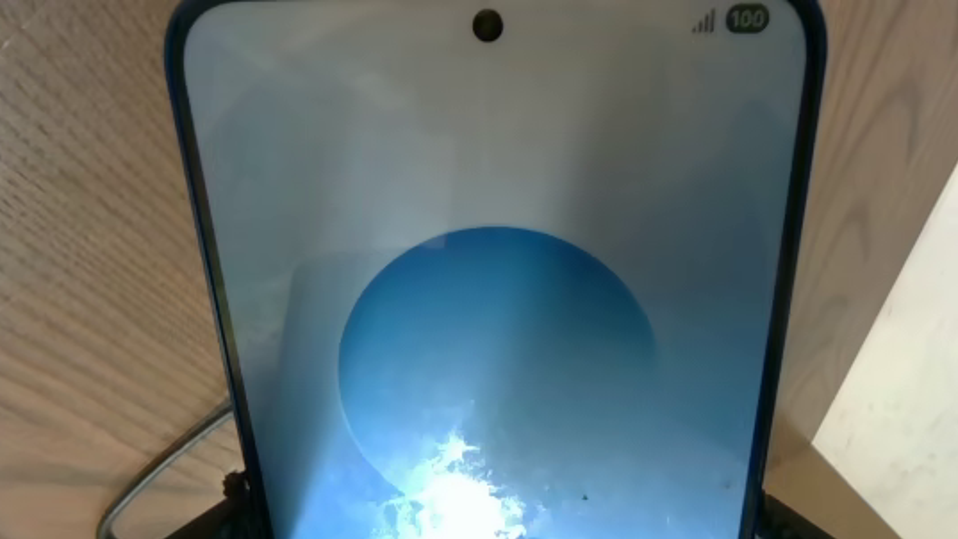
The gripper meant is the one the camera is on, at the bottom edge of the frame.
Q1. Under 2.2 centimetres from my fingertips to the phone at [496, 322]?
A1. Nope

